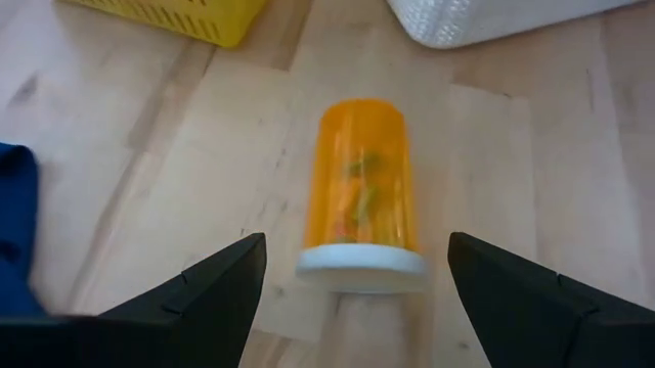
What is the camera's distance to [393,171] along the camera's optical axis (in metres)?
0.121

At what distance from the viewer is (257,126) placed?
0.544 feet

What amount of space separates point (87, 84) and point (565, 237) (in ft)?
0.812

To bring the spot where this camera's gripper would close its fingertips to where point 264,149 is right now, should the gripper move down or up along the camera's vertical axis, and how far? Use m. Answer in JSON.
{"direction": "up", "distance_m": 0.037}

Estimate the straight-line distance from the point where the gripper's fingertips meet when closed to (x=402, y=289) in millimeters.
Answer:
32

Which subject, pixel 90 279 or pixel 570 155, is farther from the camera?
pixel 570 155

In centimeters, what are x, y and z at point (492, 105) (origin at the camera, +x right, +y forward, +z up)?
(8.7, 17.6, 4.3)

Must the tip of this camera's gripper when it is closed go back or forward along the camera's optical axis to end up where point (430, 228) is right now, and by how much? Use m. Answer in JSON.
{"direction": "forward", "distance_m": 0.038}

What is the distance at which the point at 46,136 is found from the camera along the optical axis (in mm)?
159

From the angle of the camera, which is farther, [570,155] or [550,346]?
[570,155]

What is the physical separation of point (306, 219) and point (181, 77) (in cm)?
10.5

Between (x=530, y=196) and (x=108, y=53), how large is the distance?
23.2cm

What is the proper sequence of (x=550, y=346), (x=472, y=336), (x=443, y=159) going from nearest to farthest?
(x=550, y=346) → (x=472, y=336) → (x=443, y=159)

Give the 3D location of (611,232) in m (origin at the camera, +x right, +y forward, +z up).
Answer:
(0.128, 0.150, -0.021)

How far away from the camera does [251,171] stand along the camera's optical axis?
0.511 ft

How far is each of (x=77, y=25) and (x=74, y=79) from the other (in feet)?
0.134

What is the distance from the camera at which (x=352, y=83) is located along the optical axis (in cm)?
17.9

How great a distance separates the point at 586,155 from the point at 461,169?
6.7 cm

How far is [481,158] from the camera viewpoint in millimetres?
163

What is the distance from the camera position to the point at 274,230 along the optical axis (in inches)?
5.70

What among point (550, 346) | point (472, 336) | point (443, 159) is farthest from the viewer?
point (443, 159)

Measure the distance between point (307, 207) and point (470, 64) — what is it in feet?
0.409

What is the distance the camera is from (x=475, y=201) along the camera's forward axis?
0.153m

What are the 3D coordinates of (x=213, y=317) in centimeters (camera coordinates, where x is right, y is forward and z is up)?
(-2.4, 6.9, -2.7)

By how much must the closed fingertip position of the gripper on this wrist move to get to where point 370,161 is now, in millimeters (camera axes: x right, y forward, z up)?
(5, 11, 29)

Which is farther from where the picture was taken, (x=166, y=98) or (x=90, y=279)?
(x=166, y=98)

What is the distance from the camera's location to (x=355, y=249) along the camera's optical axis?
0.100 meters
